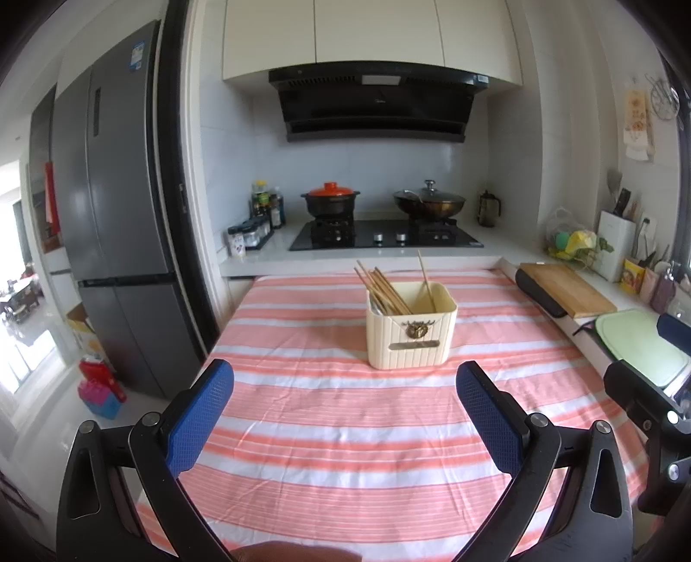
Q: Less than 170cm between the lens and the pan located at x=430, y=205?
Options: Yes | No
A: Yes
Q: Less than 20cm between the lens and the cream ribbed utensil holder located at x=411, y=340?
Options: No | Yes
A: No
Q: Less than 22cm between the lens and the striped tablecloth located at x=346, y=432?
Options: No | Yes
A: No
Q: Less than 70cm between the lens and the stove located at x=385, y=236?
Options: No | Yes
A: No
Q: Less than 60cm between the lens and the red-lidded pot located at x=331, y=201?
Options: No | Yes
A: No
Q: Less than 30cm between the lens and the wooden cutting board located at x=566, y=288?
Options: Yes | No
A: No
